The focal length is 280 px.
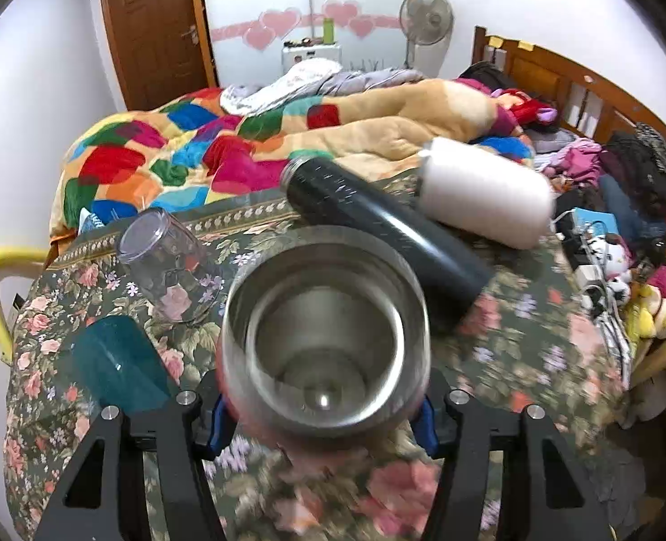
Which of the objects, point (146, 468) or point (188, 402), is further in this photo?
point (146, 468)

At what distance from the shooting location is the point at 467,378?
18.0 cm

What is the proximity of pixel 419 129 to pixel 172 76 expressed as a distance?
2418mm

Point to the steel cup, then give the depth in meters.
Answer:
(325, 330), 0.078 meters

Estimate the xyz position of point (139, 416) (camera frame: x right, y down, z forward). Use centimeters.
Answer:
(-6.0, 4.6, 6.2)

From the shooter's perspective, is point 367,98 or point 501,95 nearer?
point 367,98

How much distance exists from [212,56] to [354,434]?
2.112 m

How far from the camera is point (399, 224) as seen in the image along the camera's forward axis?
7.57 inches

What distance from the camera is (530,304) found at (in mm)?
213

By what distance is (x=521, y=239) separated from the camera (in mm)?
220

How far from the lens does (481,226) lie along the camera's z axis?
232 millimetres

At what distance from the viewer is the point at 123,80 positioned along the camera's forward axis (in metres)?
1.482

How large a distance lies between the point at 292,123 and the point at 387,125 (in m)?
0.231

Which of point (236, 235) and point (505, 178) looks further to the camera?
point (236, 235)

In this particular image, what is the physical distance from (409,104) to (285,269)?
2.065 feet

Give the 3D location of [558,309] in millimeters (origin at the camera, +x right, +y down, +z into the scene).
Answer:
(226, 38, 208)

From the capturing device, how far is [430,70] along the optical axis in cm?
157.4

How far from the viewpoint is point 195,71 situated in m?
1.743
